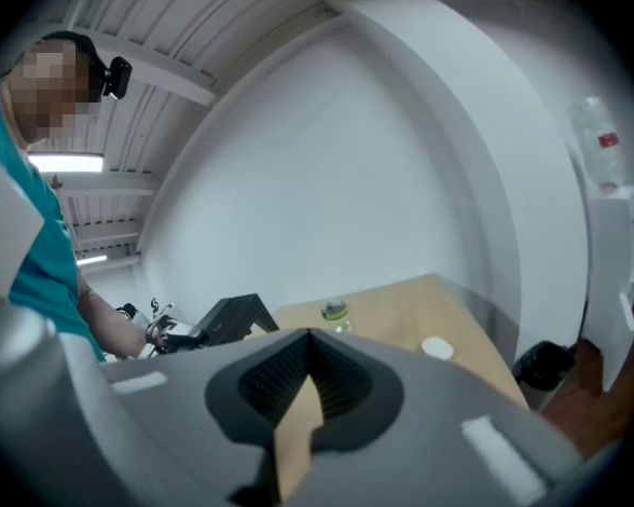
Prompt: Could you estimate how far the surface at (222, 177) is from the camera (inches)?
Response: 45.9in

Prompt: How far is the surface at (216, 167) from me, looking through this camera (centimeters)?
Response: 118.2cm

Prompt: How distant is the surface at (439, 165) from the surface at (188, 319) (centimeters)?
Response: 318.1cm

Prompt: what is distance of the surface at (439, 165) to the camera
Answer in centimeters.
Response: 62.5cm

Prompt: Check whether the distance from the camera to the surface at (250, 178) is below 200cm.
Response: Yes

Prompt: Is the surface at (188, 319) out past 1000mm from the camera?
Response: Yes

